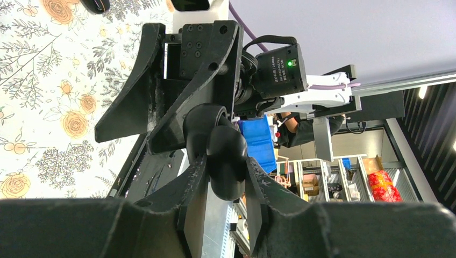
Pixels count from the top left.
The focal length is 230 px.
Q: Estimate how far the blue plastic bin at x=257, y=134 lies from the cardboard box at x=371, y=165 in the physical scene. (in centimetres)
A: 378.0 centimetres
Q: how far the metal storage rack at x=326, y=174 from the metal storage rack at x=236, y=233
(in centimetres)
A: 363.5 centimetres
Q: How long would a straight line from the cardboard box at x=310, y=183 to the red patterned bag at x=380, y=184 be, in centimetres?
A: 105.7 centimetres
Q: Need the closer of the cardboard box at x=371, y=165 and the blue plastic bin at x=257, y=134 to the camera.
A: The blue plastic bin
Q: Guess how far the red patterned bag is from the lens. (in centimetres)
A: 353.9 centimetres
